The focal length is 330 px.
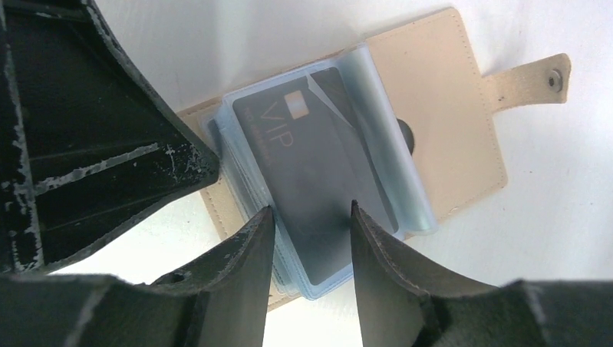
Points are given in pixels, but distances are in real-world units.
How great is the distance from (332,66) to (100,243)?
117 millimetres

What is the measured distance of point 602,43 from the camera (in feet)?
0.642

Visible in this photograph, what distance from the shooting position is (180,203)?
15.9cm

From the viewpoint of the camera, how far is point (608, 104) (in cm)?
20.1

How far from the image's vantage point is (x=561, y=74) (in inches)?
5.66

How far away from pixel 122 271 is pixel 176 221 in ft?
0.110

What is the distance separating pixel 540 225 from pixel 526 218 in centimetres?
1.2

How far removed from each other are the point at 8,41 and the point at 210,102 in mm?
89

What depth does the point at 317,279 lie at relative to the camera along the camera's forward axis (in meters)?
0.147

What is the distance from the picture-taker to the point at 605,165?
20.6 cm

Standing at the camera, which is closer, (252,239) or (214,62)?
(252,239)

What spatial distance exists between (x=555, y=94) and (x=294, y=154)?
0.414 feet

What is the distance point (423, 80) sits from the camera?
175mm

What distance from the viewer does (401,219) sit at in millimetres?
165

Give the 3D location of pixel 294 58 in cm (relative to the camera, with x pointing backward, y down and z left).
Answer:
(-16.2, -5.6, 0.6)

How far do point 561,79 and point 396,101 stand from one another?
74mm

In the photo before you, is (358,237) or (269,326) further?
(269,326)

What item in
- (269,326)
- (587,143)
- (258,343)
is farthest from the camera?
(587,143)

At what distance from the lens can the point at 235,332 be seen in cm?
7.2

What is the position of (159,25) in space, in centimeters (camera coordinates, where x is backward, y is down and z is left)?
(-14.9, -6.6, 6.6)

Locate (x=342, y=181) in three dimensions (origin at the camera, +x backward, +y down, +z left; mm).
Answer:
(-153, 4, -17)

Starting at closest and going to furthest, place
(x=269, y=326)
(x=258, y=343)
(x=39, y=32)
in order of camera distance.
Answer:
(x=39, y=32) < (x=258, y=343) < (x=269, y=326)
